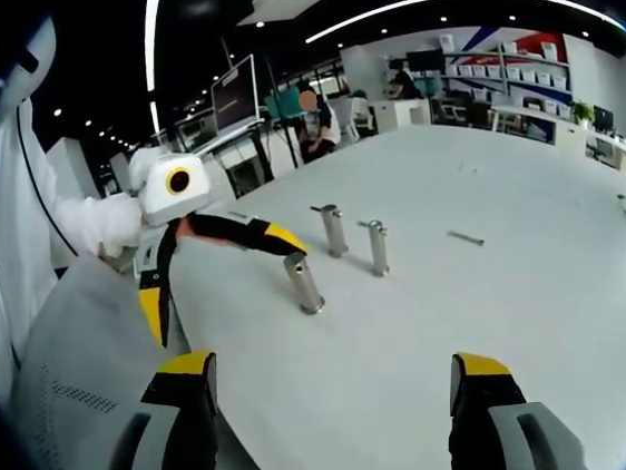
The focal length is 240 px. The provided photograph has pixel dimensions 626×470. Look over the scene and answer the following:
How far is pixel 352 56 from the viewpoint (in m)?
4.426

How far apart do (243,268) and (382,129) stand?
3417mm

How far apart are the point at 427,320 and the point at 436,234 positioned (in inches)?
5.38

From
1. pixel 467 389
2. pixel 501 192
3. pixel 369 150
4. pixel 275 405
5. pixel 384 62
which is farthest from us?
pixel 384 62

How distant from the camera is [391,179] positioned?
46.1 cm

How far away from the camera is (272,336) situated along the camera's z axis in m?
0.214

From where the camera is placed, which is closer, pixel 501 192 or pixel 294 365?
pixel 294 365

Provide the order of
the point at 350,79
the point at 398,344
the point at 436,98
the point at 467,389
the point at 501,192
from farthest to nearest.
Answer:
the point at 350,79
the point at 436,98
the point at 501,192
the point at 398,344
the point at 467,389

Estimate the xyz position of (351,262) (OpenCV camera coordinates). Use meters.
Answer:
(0.046, 0.032, 0.280)

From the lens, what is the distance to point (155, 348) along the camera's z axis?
0.686 feet

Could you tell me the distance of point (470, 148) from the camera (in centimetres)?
55.4

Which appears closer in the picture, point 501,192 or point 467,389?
point 467,389

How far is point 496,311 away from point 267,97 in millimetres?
2062

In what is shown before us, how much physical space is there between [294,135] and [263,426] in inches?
92.57

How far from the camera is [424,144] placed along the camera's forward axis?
655 mm

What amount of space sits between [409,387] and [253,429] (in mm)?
126

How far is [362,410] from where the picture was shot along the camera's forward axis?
133 mm

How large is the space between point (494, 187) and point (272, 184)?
1.766 ft

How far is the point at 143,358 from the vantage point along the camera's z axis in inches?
7.14

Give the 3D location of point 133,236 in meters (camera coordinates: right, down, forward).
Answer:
(-0.223, -0.003, 0.232)

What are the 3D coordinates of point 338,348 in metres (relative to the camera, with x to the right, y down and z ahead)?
(0.021, 0.097, 0.186)

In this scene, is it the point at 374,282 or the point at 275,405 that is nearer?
the point at 275,405

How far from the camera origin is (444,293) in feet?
0.655
